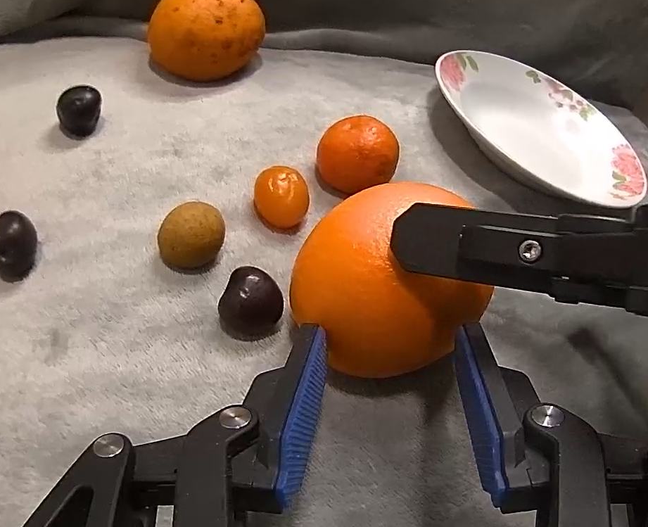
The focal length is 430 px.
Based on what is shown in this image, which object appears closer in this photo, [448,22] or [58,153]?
[58,153]

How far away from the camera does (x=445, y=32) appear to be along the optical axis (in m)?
0.329

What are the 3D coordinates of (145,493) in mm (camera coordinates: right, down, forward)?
(-37, 46, 72)

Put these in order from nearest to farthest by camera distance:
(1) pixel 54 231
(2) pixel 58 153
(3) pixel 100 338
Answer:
1. (3) pixel 100 338
2. (1) pixel 54 231
3. (2) pixel 58 153

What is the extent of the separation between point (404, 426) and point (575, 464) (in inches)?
3.41

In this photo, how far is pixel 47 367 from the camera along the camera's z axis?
0.418ft

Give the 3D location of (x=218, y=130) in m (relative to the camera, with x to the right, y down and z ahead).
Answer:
(-0.058, -0.070, 0.220)

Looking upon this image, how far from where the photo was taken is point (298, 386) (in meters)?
0.096

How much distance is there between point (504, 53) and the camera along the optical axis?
347mm

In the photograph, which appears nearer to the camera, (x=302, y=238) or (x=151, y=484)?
(x=151, y=484)

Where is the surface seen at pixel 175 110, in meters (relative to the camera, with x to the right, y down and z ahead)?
(-0.086, -0.083, 0.223)

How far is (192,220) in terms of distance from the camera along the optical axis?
159 millimetres

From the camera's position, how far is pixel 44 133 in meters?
0.191

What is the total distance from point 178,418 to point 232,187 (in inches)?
4.31

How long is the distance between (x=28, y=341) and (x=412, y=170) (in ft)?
0.687

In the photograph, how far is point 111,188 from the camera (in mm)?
181

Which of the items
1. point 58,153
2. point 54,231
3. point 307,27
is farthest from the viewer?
point 307,27

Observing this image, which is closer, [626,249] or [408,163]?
[626,249]

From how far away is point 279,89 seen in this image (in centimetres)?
25.6

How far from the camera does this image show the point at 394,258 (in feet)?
0.404

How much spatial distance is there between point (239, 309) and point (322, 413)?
0.045 metres

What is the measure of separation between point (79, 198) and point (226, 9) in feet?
0.445

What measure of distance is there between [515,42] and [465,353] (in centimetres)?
35.9
